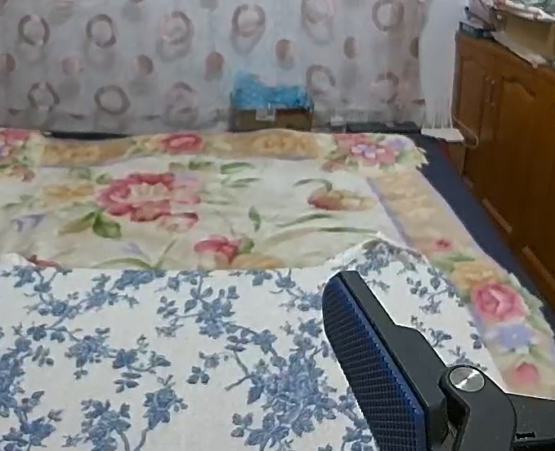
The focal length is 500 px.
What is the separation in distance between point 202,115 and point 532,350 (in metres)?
1.737

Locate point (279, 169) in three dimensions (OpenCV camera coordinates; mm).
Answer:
(7, -148, 1347)

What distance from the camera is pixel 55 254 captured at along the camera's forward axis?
3.052 ft

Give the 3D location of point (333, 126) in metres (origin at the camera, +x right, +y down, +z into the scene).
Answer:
(0.243, -0.412, 2.116)

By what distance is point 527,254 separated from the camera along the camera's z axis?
1.649 m

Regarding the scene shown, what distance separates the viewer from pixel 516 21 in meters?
1.560

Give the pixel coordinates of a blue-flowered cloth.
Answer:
(154, 382)

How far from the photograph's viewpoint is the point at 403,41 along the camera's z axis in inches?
79.37

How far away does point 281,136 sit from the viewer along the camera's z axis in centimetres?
146.9

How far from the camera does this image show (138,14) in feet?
6.244

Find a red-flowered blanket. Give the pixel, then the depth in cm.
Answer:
(171, 200), 117.8 cm

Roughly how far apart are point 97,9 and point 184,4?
1.222 ft

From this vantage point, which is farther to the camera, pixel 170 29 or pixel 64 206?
pixel 170 29

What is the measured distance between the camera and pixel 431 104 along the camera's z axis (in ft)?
7.220

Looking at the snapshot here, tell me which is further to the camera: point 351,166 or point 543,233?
point 543,233

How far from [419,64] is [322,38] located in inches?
18.05

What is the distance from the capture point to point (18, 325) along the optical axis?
0.387 meters

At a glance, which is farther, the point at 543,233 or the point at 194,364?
the point at 543,233

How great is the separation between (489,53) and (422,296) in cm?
170.3
